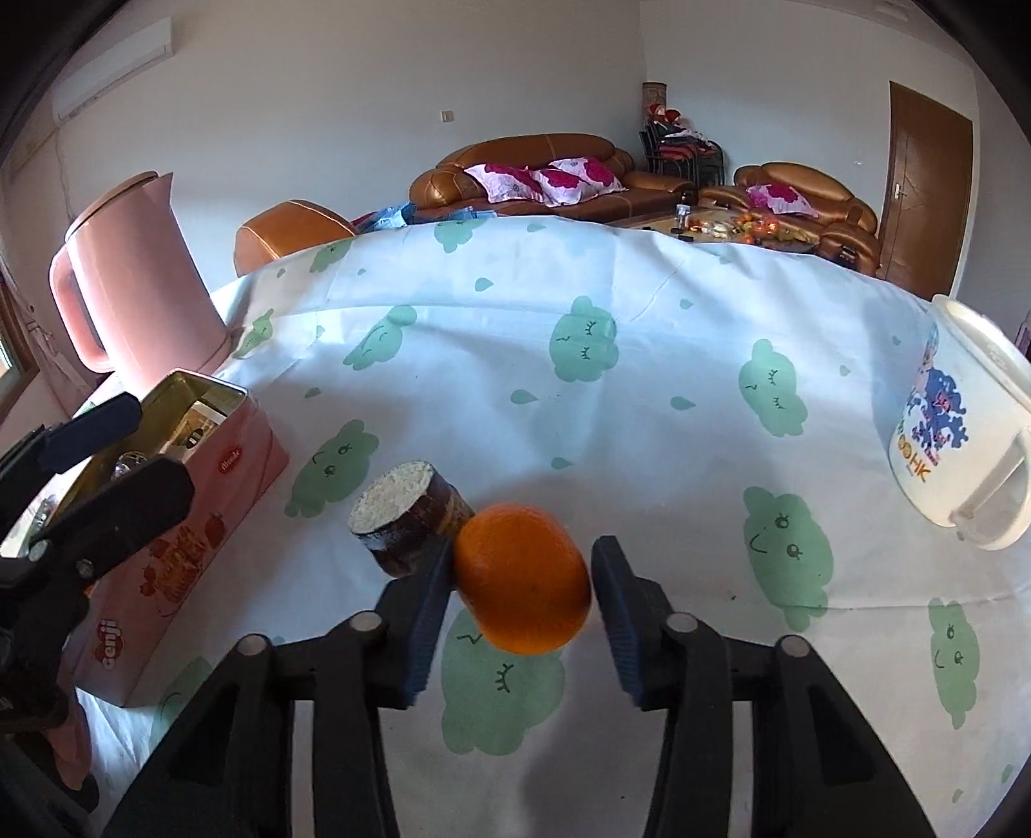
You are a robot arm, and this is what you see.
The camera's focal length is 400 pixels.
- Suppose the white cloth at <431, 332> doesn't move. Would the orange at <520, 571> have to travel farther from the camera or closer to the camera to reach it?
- Farther.
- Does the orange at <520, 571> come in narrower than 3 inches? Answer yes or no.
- Yes.
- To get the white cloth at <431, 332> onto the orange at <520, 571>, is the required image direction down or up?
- Down.
